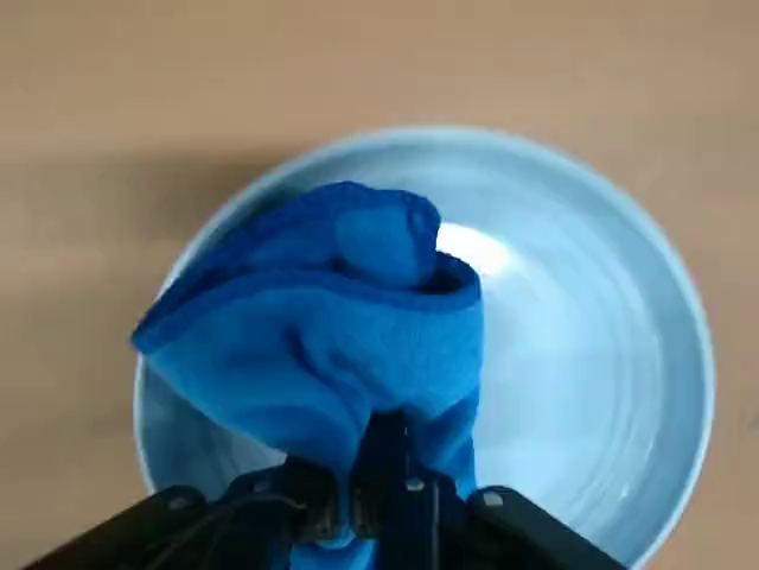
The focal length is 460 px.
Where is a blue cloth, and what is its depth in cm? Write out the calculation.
Location: (325, 317)
Endpoints: (299, 455), (325, 187)
Size in pixels = √((325 - 299)² + (455 - 187)²) = 269 px
True size ≈ 8.0 cm
Depth = focal length × true size / size in pixels = 460 × 8.0 / 269 = 13.7 cm
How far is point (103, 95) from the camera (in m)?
0.154
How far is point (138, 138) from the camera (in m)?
0.157
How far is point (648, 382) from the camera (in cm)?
16.8
